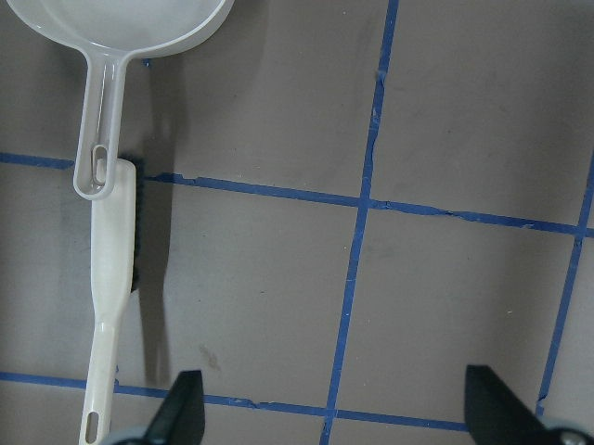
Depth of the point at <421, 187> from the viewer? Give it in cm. Looks like 45.6cm.
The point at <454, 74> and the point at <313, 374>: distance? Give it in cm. They're about 35.3cm apart.
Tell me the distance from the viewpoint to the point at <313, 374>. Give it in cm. Maybe 47.9cm.
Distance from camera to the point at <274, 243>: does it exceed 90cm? no
